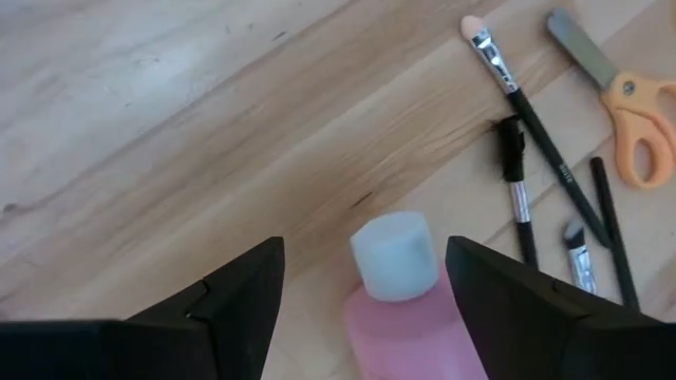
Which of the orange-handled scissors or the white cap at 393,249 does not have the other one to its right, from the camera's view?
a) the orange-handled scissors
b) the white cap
a
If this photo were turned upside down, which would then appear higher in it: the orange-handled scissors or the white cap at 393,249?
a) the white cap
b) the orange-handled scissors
a
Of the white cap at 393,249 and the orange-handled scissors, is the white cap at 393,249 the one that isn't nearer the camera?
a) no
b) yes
a
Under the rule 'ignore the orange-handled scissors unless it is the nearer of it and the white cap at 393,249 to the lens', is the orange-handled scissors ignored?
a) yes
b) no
a
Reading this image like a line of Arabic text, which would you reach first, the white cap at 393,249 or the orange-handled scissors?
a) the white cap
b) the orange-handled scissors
b
